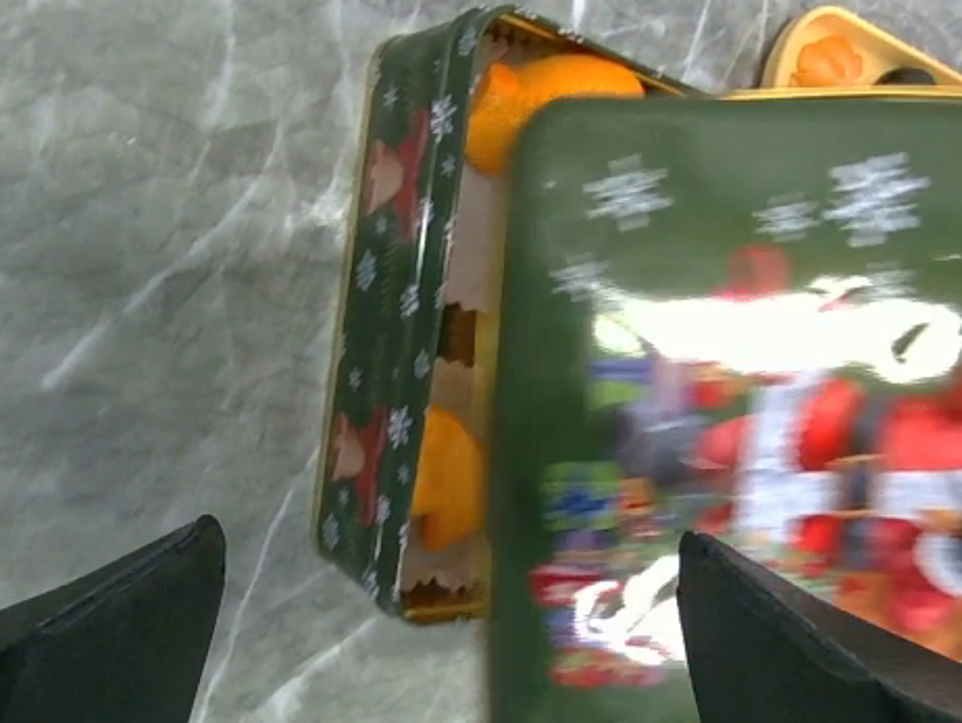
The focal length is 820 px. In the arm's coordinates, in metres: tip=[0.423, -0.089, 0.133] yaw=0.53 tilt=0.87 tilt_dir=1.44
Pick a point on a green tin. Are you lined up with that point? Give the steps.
Green tin: pixel (808, 330)
Where the gripper would land if it went straight down: (228, 430)
Offset right in the image ≈ 0.081 m
Offset up in the image ≈ 0.037 m
Image right, in the arm's axes = (cos(yaw), sin(yaw)) = (cos(0.53), sin(0.53)) = (0.863, 0.506)
Image up, in the arm's axes = (-sin(yaw), cos(yaw)) = (-0.506, 0.863)
Move = offset right × image right + offset up × image up = 0.081 × (0.863, 0.506) + 0.037 × (-0.506, 0.863) = (0.051, 0.073) m
Target = tip + move = (0.423, -0.089) + (0.051, 0.073) = (0.474, -0.016) m
Length of the move = √(0.051² + 0.073²) = 0.089 m
Lined up (within 0.02 m)? 0.089 ≥ 0.02, so no
